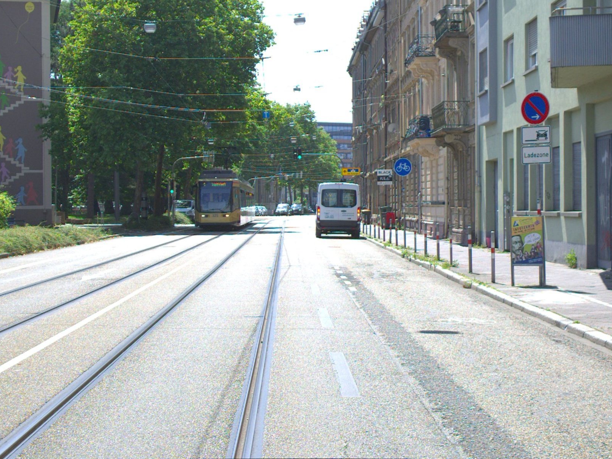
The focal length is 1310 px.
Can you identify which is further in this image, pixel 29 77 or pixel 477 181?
pixel 29 77

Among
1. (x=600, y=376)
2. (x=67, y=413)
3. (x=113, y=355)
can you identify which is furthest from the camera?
(x=113, y=355)

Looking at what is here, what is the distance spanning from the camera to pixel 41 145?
77.7 meters

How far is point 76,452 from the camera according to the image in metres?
8.10

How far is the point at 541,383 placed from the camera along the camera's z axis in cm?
1137

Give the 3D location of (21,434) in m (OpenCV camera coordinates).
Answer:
(-1.89, 1.36, 8.71)

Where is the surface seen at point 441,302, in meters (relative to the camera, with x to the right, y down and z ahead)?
(2.15, 1.15, 20.78)

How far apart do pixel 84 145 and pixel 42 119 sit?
186 inches

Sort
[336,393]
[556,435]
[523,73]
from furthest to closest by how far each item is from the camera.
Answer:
1. [523,73]
2. [336,393]
3. [556,435]

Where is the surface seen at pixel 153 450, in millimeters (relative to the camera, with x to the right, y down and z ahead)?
(-952, 1371, 8197)

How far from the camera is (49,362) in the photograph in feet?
40.9

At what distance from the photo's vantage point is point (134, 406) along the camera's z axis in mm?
9876

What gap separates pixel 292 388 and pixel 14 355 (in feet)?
11.2

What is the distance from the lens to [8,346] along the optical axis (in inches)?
544

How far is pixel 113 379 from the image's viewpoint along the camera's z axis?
1145 cm

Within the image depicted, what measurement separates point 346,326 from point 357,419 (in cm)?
727

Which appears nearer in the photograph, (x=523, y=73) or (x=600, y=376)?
(x=600, y=376)

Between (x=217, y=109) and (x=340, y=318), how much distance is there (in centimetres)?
6183

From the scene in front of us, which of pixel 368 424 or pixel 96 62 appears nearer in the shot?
pixel 368 424

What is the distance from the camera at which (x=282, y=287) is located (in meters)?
24.5

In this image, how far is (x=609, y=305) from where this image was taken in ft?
63.5

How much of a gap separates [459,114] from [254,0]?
29350 mm

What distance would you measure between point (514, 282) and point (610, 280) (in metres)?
1.89
